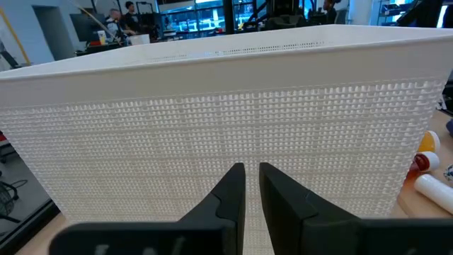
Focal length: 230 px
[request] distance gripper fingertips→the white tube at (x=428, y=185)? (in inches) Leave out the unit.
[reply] 12.8
